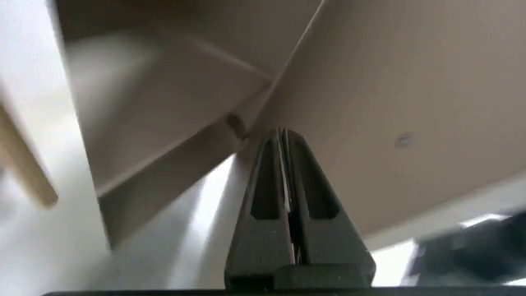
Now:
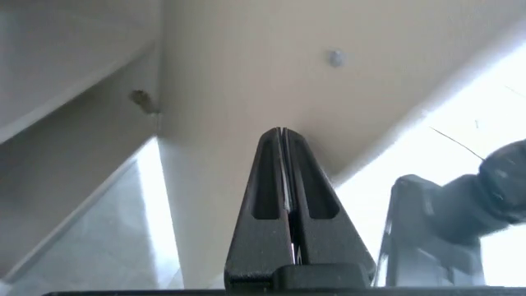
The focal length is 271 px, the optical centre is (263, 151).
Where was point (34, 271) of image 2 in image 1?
[116, 257]
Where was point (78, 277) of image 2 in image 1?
[148, 271]
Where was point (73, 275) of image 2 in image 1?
[144, 268]
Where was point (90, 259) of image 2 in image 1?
[159, 257]
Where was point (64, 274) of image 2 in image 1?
[138, 265]
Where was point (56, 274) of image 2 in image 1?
[132, 264]
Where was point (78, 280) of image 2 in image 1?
[148, 274]
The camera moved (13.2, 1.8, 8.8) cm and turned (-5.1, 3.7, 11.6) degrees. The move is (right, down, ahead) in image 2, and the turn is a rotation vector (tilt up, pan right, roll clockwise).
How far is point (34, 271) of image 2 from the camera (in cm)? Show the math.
Match in image 1: (116, 257)
Lens distortion: small
With the camera's turn undone = (116, 257) rotated by (5.1, -3.7, -11.6) degrees = (121, 262)
Shift in x = 121 - 34 = 87 px
Pixels from centre = 121 - 263 = -142 px
Depth = (focal length * move right - pixels from centre * move ahead) / shift = (271 * 13.2 - (-142) * 8.8) / 87 = (3577.2 - (-1249.6)) / 87 = 4826.8 / 87 = 55.5 cm
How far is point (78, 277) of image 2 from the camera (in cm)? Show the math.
Match in image 1: (148, 271)
Lens distortion: small
With the camera's turn undone = (148, 271) rotated by (5.1, -3.7, -11.6) degrees = (156, 268)
Shift in x = 156 - 78 = 78 px
Pixels from centre = 156 - 263 = -107 px
Depth = (focal length * move right - pixels from centre * move ahead) / shift = (271 * 13.2 - (-107) * 8.8) / 78 = (3577.2 - (-941.6)) / 78 = 4518.8 / 78 = 57.9 cm
